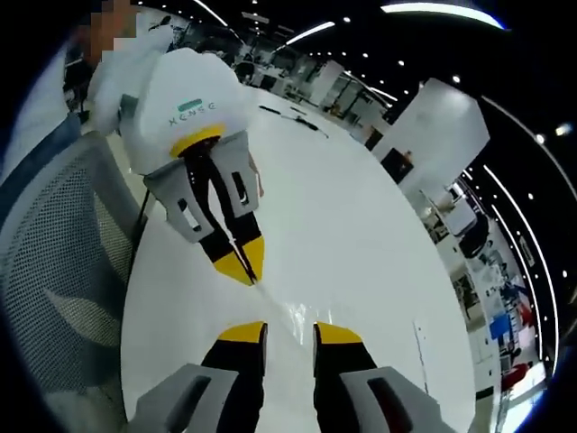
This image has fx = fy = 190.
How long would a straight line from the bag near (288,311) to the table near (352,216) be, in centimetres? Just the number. 34.9
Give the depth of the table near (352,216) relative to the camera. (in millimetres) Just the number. 516
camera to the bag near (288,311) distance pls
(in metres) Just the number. 0.257
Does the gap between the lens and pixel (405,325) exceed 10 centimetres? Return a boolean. True
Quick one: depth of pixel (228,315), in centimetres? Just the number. 21.4
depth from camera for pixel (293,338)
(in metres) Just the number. 0.233
